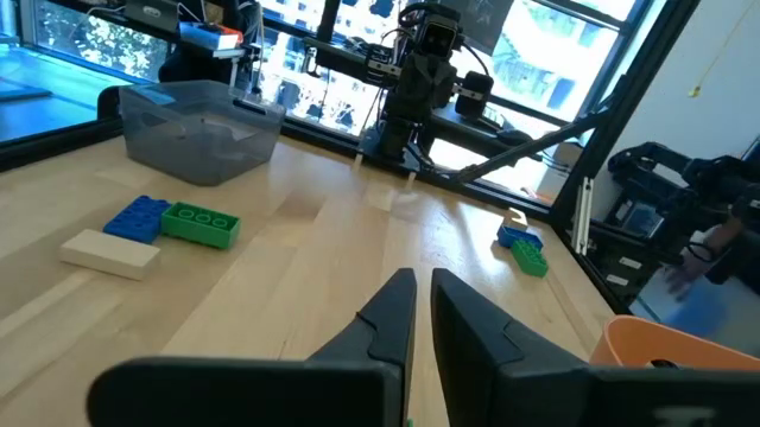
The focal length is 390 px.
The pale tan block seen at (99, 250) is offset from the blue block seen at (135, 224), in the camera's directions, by 1.0 centimeters left, 2.1 centimeters down and 3.2 centimeters back.
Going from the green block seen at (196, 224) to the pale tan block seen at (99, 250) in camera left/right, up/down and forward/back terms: 5.5 centimeters left, 2.1 centimeters down and 5.4 centimeters back.
